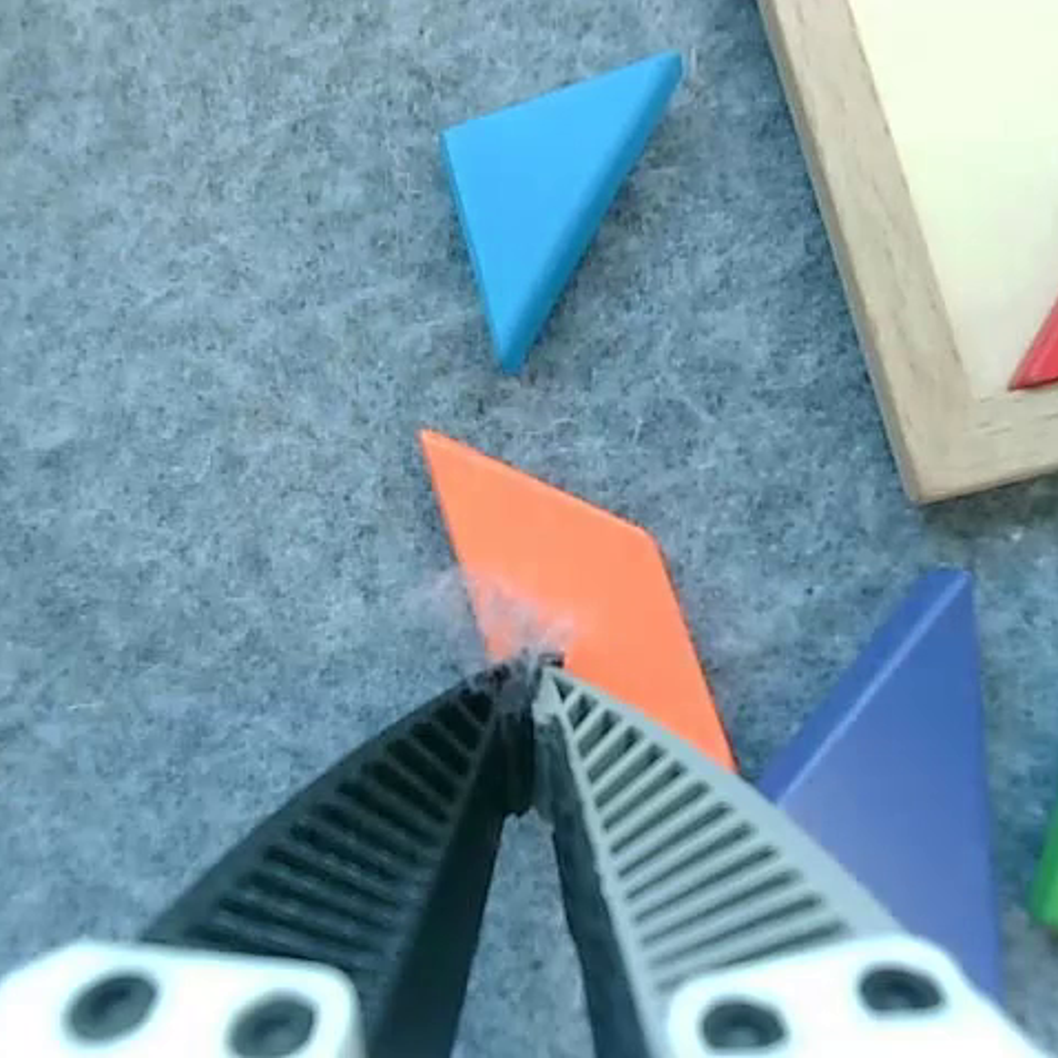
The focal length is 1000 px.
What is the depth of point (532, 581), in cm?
12.8
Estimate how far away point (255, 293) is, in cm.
14.8
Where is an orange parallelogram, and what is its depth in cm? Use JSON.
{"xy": [536, 547], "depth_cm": 12.9}
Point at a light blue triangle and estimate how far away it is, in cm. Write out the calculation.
Position in the image: (536, 167)
Opposite edges: (447, 131), (601, 218)
Span in the image = sqrt((601 - 447)^2 + (218 - 131)^2) = 177 px
True span: about 2.4 cm
Distance from the camera = focal length * true span / span in the image = 1000 * 2.4 / 177 = 13.6 cm
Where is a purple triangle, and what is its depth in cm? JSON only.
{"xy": [879, 775], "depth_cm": 11.6}
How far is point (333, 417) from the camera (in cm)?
14.5
